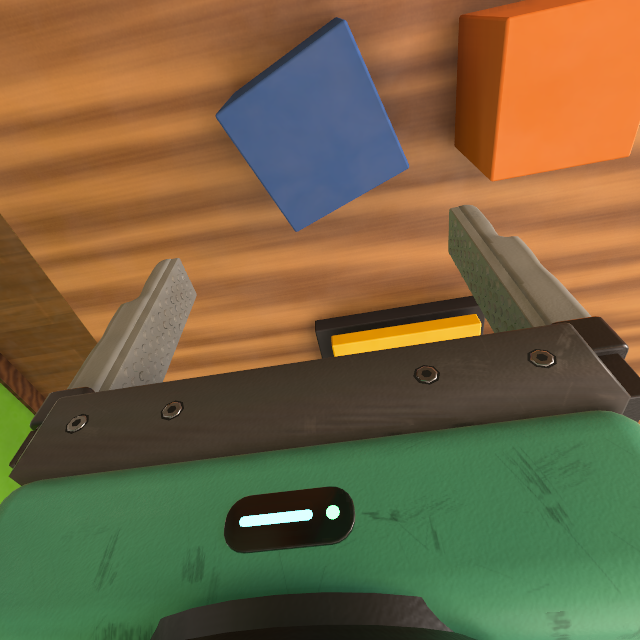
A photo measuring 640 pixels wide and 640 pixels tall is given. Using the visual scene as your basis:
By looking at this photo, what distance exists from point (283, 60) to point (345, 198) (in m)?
0.100

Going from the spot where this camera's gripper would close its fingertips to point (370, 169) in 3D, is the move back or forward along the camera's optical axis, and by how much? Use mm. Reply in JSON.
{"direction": "forward", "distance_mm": 118}

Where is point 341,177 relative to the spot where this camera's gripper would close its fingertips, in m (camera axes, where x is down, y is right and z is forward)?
(-0.077, 0.018, 0.121)

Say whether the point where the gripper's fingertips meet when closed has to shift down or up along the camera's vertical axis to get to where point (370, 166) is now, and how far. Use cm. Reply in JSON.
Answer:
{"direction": "up", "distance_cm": 8.3}

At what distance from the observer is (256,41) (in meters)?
0.299

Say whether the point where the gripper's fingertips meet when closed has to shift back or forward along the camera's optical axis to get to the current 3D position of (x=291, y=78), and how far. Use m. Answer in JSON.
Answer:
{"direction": "forward", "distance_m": 0.081}

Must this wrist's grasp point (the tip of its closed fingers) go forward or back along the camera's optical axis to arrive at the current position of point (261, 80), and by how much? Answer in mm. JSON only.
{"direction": "forward", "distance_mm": 83}

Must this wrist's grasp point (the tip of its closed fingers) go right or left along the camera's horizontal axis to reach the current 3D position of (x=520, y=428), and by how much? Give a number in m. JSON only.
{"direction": "right", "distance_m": 0.034}

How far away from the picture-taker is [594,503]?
5.0 centimetres

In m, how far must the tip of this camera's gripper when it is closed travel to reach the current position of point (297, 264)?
0.266

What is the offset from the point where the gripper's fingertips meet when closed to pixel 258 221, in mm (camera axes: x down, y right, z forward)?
(-73, -60, 230)

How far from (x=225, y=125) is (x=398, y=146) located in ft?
0.393

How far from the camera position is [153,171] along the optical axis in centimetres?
35.9

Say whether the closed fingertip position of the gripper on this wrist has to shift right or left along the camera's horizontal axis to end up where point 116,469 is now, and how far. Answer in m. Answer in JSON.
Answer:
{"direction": "left", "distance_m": 0.035}

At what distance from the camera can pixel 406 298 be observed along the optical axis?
18.05 inches

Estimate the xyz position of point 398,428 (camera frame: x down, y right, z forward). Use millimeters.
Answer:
(18, 13, 65)

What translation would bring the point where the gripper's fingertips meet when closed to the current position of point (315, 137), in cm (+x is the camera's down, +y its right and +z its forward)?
(-9.8, -0.1, 10.3)

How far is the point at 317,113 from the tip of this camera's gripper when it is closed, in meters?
0.144

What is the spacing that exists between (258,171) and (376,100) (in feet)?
0.306

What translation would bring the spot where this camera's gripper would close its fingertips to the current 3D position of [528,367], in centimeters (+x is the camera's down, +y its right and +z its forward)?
(3.6, 4.0, -9.3)
